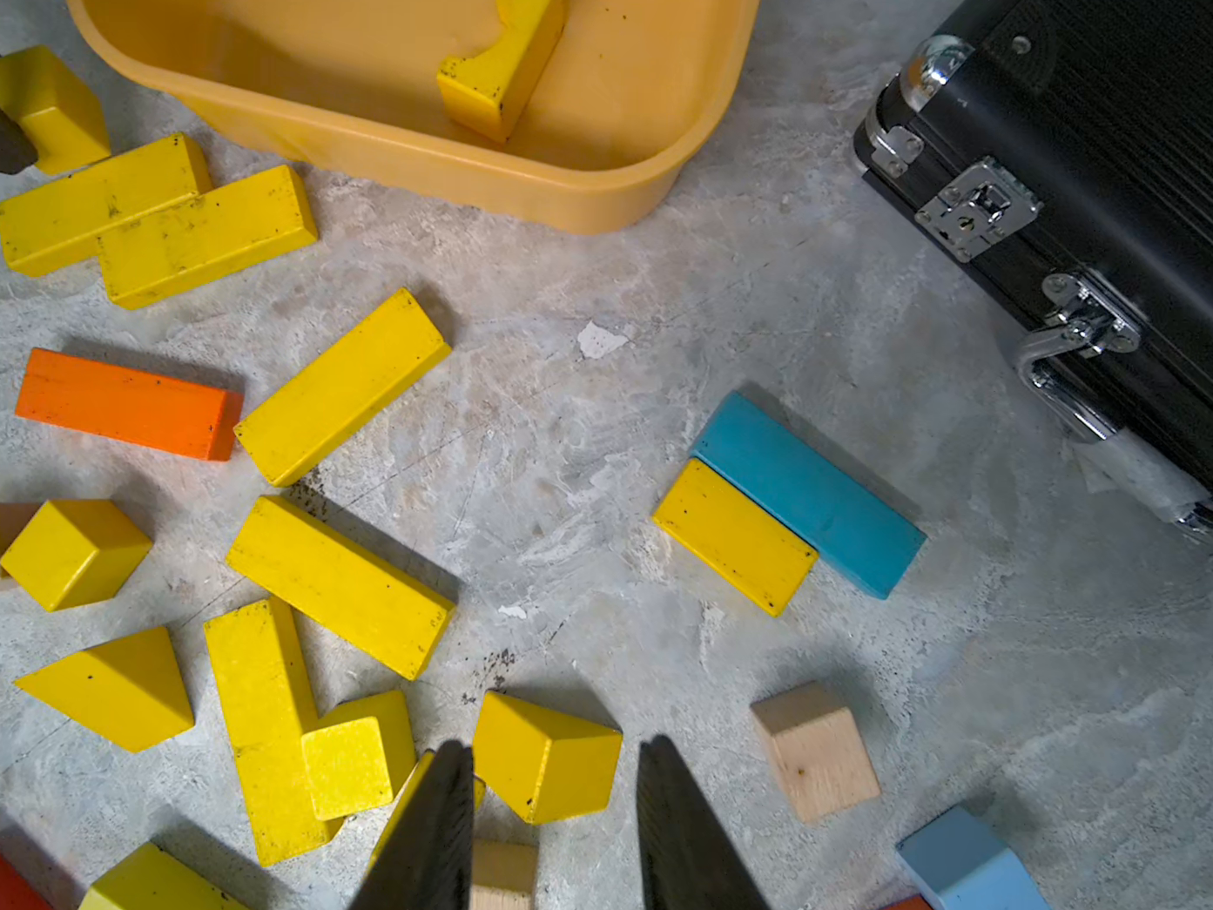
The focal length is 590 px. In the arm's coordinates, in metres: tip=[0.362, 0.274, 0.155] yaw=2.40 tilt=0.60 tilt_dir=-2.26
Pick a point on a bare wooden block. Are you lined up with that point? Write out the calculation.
Bare wooden block: at (808, 729)
Where the gripper would land if it went straight down: (552, 619)
Offset right in the picture ≈ 0.091 m
Offset up in the picture ≈ -0.030 m
Picture right, in the arm's axes = (cos(yaw), sin(yaw)) = (cos(2.40), sin(2.40)) = (-0.737, 0.675)
Picture up, in the arm's axes = (-sin(yaw), cos(yaw)) = (-0.675, -0.737)
Move = offset right × picture right + offset up × picture up = 0.091 × (-0.737, 0.675) + (-0.030) × (-0.675, -0.737) = (-0.047, 0.084) m
Target = tip + move = (0.362, 0.274) + (-0.047, 0.084) = (0.315, 0.358) m
Distance to move = √((-0.047)² + 0.084²) = 0.096 m
Lined up (within 0.02 m)? 0.096 ≥ 0.02, so no
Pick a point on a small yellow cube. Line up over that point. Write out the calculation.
Small yellow cube: at (77, 551)
Where the gripper would land if it went straight down: (552, 619)
Offset right in the picture ≈ -0.184 m
Offset up in the picture ≈ 0.024 m
Picture right, in the arm's axes = (cos(yaw), sin(yaw)) = (cos(2.40), sin(2.40)) = (-0.737, 0.675)
Picture up, in the arm's axes = (-sin(yaw), cos(yaw)) = (-0.675, -0.737)
Move = offset right × picture right + offset up × picture up = -0.184 × (-0.737, 0.675) + 0.024 × (-0.675, -0.737) = (0.119, -0.142) m
Target = tip + move = (0.362, 0.274) + (0.119, -0.142) = (0.481, 0.132) m
Distance to move = √(0.119² + (-0.142)²) = 0.185 m
Already lined up (within 0.02 m)? 0.185 ≥ 0.02, so no
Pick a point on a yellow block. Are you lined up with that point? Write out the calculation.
Yellow block: at (384, 355)
Where the gripper would land if it went straight down: (552, 619)
Offset right in the picture ≈ -0.069 m
Offset up in the picture ≈ 0.099 m
Picture right, in the arm's axes = (cos(yaw), sin(yaw)) = (cos(2.40), sin(2.40)) = (-0.737, 0.675)
Picture up, in the arm's axes = (-sin(yaw), cos(yaw)) = (-0.675, -0.737)
Move = offset right × picture right + offset up × picture up = -0.069 × (-0.737, 0.675) + 0.099 × (-0.675, -0.737) = (-0.016, -0.120) m
Target = tip + move = (0.362, 0.274) + (-0.016, -0.120) = (0.346, 0.154) m
Distance to move = √((-0.016)² + (-0.120)²) = 0.121 m
Lined up (within 0.02 m)? 0.121 ≥ 0.02, so no
